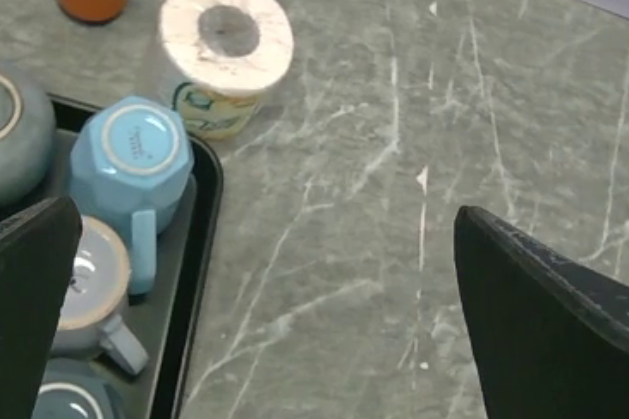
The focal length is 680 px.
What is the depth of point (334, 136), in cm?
59.1
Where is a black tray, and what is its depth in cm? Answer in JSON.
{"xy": [160, 318], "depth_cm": 47.4}
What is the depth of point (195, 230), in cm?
50.1
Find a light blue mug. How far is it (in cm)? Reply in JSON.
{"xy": [133, 151], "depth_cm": 40.5}
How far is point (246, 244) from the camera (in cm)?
52.3
